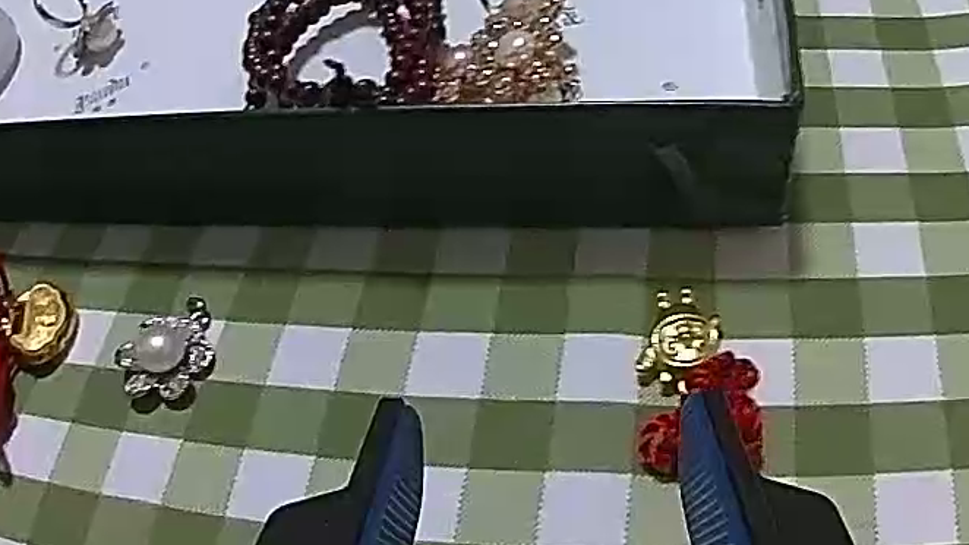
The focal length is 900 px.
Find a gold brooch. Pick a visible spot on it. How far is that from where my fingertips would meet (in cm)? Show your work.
Where the fingertips would meet: at (559, 448), depth: about 12.9 cm
Gold brooch: at (682, 333), depth: about 16.2 cm
Ahead = object depth - fingertip depth = 16.2 - 12.9 = 3.3 cm
Right of the fingertips: about 2.3 cm
Down from the fingertips: about -1.2 cm
Total distance = sqrt(ahead^2 + right^2 + down^2) = sqrt(3.3^2 + 2.3^2 + (-1.2)^2) = 4.2 cm
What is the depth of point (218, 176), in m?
0.183
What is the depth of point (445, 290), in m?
0.181
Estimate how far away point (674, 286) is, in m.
0.176
